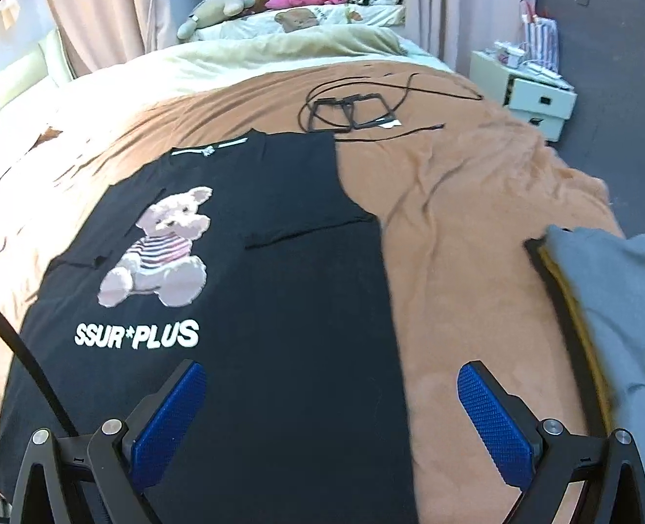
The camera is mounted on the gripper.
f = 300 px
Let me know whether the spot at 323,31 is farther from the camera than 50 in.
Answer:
No
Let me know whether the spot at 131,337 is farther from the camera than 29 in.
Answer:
No
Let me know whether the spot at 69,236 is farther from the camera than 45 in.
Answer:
No
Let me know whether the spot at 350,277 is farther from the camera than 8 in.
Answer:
Yes
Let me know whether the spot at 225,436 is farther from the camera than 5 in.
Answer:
Yes
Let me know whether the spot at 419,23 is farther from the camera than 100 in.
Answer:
No
